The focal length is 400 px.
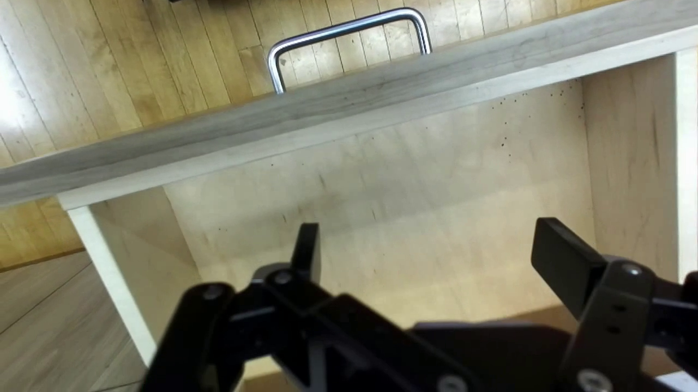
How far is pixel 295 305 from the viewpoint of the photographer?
0.103m

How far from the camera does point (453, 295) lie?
35.7 centimetres

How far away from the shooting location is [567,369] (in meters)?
0.074

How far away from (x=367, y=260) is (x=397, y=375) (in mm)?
275

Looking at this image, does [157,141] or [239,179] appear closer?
[157,141]

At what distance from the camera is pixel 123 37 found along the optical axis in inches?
36.66

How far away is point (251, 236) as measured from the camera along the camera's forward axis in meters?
0.340

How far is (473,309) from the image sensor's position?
0.361 m

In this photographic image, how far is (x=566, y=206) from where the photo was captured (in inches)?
13.17

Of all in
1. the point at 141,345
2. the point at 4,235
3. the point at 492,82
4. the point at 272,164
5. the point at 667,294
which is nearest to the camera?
the point at 667,294

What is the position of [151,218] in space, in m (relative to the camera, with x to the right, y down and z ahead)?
(-0.152, 0.017, 0.305)

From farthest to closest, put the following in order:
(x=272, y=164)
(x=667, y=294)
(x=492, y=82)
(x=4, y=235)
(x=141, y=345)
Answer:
(x=4, y=235) > (x=272, y=164) > (x=141, y=345) > (x=492, y=82) > (x=667, y=294)

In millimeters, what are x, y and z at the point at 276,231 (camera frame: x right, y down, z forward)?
(-64, 30, 339)

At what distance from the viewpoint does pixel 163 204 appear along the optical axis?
0.324 meters

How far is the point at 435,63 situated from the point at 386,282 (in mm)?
208

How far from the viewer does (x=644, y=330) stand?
8.7 cm

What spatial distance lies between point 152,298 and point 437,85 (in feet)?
0.787

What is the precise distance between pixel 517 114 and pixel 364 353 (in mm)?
279

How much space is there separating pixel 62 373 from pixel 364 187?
0.438m

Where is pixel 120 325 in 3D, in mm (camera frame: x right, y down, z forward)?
(-317, 177, 548)

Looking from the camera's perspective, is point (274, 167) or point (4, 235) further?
point (4, 235)

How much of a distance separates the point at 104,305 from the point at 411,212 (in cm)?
54.5

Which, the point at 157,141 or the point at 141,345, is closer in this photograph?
the point at 157,141
